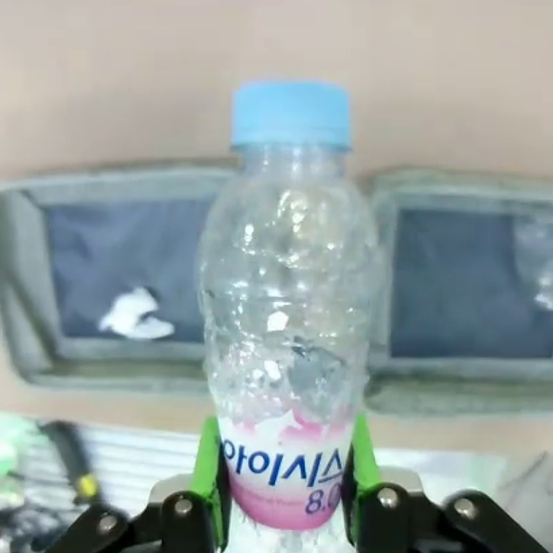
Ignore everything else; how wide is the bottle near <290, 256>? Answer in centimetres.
Approx. 4.1 cm
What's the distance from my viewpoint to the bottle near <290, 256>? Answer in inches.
Approx. 4.0 in
